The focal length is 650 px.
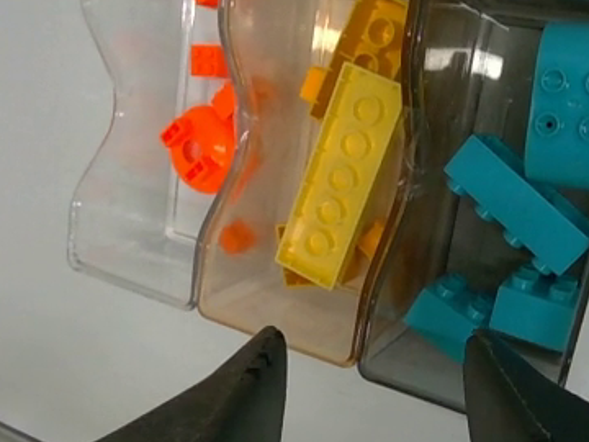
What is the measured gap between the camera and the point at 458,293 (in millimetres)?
280

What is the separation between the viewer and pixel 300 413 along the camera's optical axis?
354 millimetres

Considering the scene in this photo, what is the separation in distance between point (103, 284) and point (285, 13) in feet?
0.695

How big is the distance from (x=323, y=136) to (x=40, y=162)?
22.3 cm

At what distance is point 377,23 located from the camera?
0.279m

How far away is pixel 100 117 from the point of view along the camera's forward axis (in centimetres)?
39.6

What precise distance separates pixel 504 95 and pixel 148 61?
0.595 ft

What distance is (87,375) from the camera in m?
0.436

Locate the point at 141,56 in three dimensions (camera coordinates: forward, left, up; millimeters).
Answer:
(338, 76, 82)

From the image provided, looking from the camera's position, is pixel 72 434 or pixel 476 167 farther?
pixel 72 434

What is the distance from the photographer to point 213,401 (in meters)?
0.100

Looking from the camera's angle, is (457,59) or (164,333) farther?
(164,333)

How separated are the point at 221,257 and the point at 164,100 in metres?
0.108

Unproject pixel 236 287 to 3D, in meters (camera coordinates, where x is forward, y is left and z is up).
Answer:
(0.310, 0.027, -0.032)

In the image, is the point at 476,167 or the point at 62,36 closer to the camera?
the point at 476,167

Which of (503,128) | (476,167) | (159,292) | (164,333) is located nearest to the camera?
(476,167)

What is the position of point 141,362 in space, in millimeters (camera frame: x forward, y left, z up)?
(410, 93, -88)

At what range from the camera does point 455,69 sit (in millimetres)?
262

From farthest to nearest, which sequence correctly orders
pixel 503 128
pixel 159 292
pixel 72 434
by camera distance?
pixel 72 434, pixel 159 292, pixel 503 128

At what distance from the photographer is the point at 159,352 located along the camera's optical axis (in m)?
0.400

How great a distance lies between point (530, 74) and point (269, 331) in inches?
7.24

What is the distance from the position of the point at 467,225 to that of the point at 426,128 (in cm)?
6.2

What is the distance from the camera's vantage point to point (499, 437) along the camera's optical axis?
4.00 inches
